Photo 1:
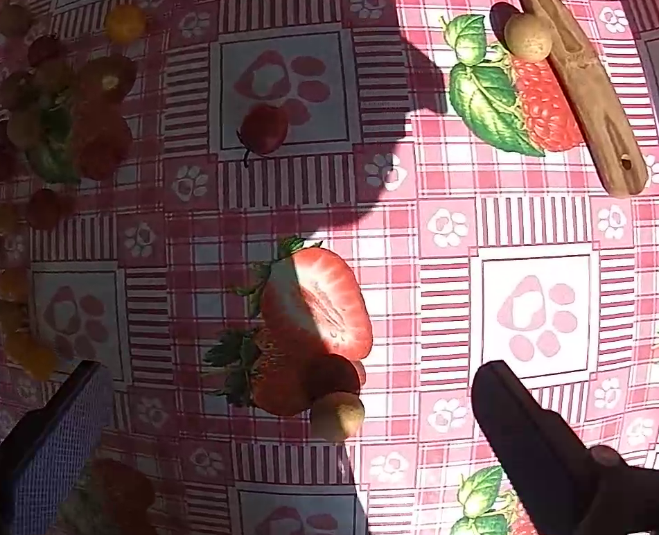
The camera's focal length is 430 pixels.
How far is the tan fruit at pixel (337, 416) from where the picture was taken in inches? 7.3 inches
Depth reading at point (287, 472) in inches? 8.1 inches
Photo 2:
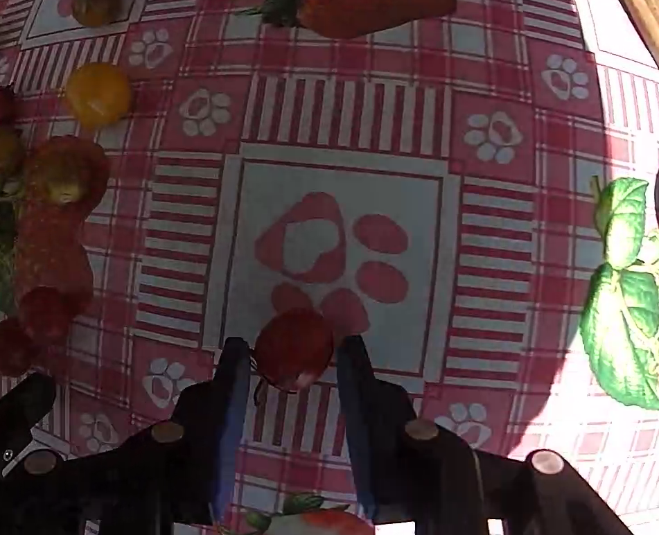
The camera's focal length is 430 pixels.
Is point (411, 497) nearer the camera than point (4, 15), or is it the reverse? Point (411, 497)
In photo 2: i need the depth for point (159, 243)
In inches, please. 5.3 inches
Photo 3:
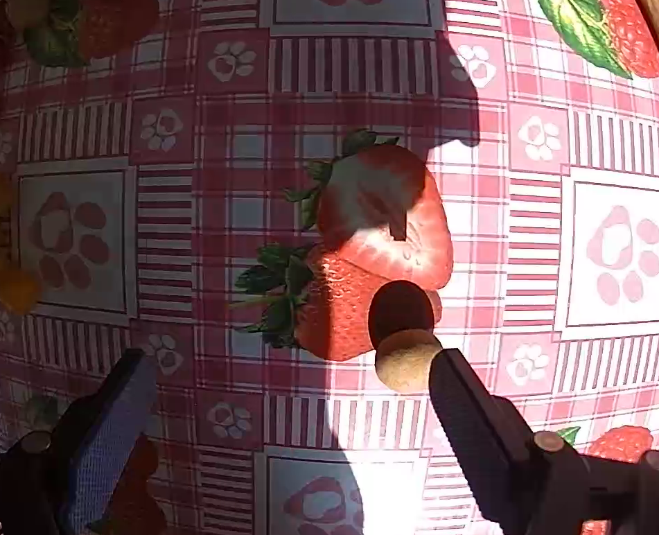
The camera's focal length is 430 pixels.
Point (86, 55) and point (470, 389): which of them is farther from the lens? Point (86, 55)
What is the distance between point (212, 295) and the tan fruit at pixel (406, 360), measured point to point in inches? 3.1 inches
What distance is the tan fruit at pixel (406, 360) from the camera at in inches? 5.7 inches
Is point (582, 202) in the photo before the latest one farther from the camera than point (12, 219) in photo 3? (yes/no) No
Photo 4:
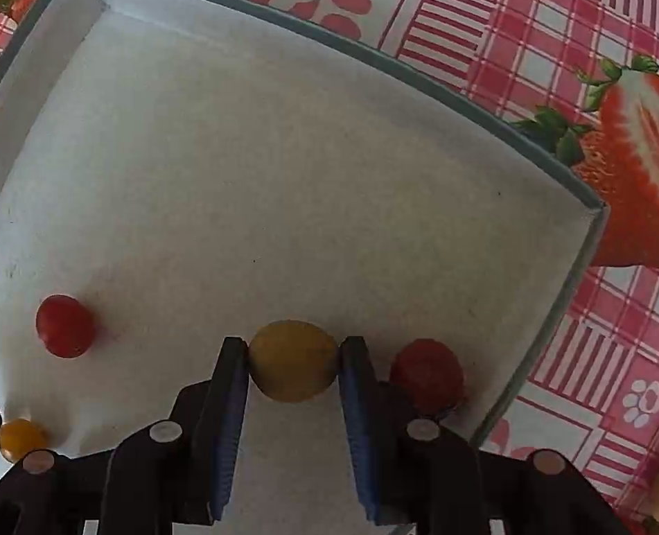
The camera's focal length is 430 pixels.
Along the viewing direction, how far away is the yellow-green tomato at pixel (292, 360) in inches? 4.3 inches
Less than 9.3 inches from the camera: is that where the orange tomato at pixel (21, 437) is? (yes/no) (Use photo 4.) Yes
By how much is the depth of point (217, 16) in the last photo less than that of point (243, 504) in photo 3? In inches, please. 2.3 inches
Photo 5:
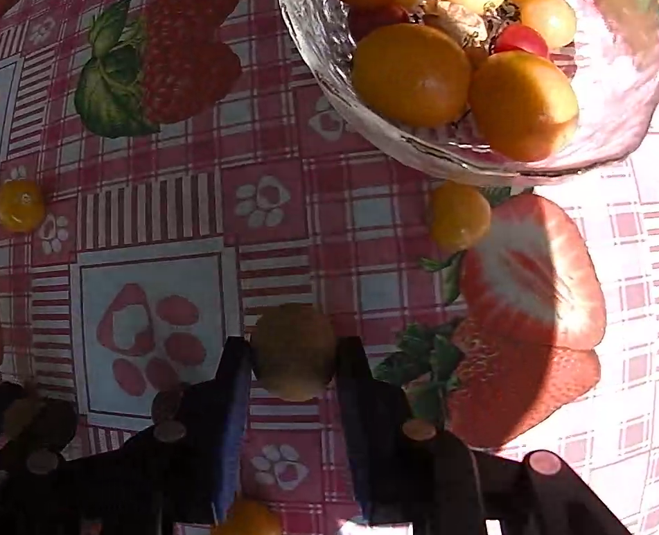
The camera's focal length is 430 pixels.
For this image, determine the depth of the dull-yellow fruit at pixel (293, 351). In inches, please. 4.3 inches
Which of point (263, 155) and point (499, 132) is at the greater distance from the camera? Point (263, 155)
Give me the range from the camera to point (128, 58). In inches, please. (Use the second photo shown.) 5.4 inches
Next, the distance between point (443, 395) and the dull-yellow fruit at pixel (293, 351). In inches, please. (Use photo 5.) 2.2 inches
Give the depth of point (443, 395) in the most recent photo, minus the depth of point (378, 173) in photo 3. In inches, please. -1.0 inches
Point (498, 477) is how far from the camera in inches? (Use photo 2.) 2.9 inches
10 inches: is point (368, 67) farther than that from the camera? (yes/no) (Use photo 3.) No
